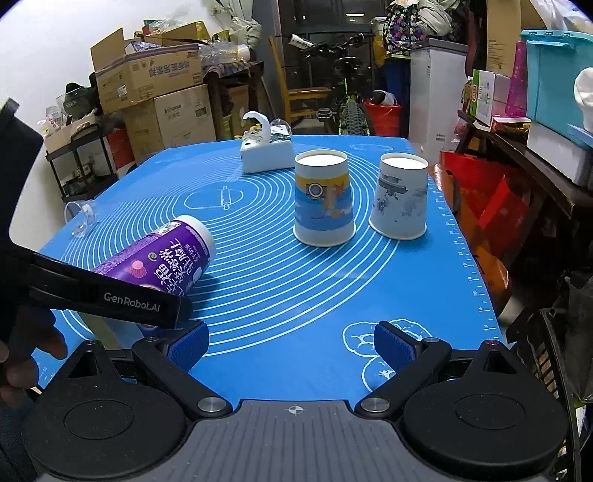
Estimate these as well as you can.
pixel x=374, y=138 range from camera	56.8 centimeters
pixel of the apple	not in this picture
depth of pixel x=502, y=240	64.2 centimeters
